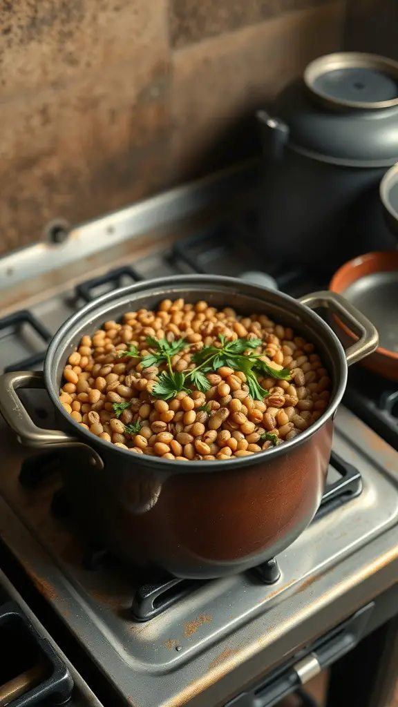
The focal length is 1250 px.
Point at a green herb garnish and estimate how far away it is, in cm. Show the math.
Location: (205, 364)
Edge pixels: (120, 355), (287, 369)
Span in the image = sqrt((287 - 120)^2 + (369 - 355)^2) = 168 px
Actual span: about 14.0 cm
Depth = focal length * actual span / span in the image = 1250 * 14.0 / 168 = 104.2 cm
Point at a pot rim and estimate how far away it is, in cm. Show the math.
Location: (175, 462)
Edge pixels: (44, 366), (345, 384)
Span in the image = sqrt((345 - 44)^2 + (384 - 366)^2) = 302 px
Actual span: about 23.5 cm
Depth = focal length * actual span / span in the image = 1250 * 23.5 / 302 = 97.3 cm
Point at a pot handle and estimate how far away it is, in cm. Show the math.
Location: (349, 320)
Edge pixels: (318, 292), (373, 351)
Span in the image = sqrt((373 - 318)^2 + (351 - 292)^2) = 81 px
Actual span: about 6.8 cm
Depth = focal length * actual span / span in the image = 1250 * 6.8 / 81 = 104.9 cm
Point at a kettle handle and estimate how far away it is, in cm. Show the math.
Location: (273, 135)
Edge pixels: (265, 111), (280, 159)
Span in the image = sqrt((280 - 265)^2 + (159 - 111)^2) = 50 px
Actual span: about 5.1 cm
Depth = focal length * actual span / span in the image = 1250 * 5.1 / 50 = 127.5 cm
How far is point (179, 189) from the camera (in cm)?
141.3
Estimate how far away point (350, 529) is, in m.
1.077
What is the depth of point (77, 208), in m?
1.343
